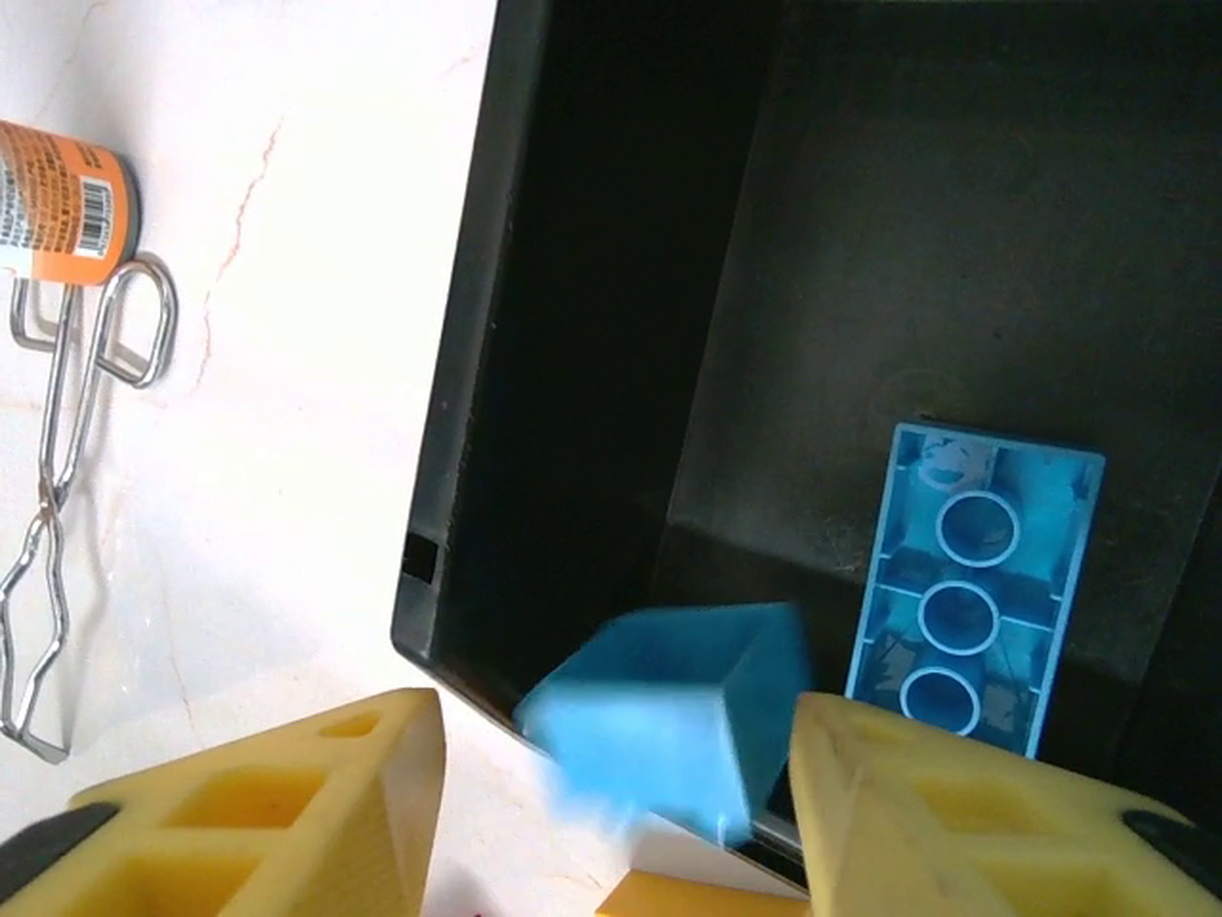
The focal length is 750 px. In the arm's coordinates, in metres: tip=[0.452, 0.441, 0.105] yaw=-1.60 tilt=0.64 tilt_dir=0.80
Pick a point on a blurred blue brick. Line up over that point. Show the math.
Blurred blue brick: at (661, 736)
Going straight down, the gripper lands at: (635, 714)
Gap right in the image ≈ 0.003 m
Gap up in the image ≈ -0.002 m
Image right, in the arm's axes = (cos(yaw), sin(yaw)) = (cos(-1.60), sin(-1.60)) = (-0.029, -1.000)
Image up, in the arm's axes = (-sin(yaw), cos(yaw)) = (1.000, -0.029)
Move = gap right × image right + gap up × image up = 0.003 × (-0.029, -1.000) + (-0.002) × (1.000, -0.029) = (-0.002, -0.003) m
Target = tip + move = (0.452, 0.441) + (-0.002, -0.003) = (0.450, 0.438) m
Distance to move = √((-0.002)² + (-0.003)²) = 0.004 m
Lined up already (within 0.02 m)? 0.004 < 0.02, so yes
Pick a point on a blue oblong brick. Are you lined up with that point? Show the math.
Blue oblong brick: at (974, 595)
Going straight down, the gripper lands at: (635, 714)
Gap right in the image ≈ 0.037 m
Gap up in the image ≈ 0.009 m
Image right, in the arm's axes = (cos(yaw), sin(yaw)) = (cos(-1.60), sin(-1.60)) = (-0.029, -1.000)
Image up, in the arm's axes = (-sin(yaw), cos(yaw)) = (1.000, -0.029)
Move = gap right × image right + gap up × image up = 0.037 × (-0.029, -1.000) + 0.009 × (1.000, -0.029) = (0.008, -0.037) m
Target = tip + move = (0.452, 0.441) + (0.008, -0.037) = (0.460, 0.404) m
Distance to move = √(0.008² + (-0.037)²) = 0.038 m
Lined up (within 0.02 m)? 0.038 ≥ 0.02, so no
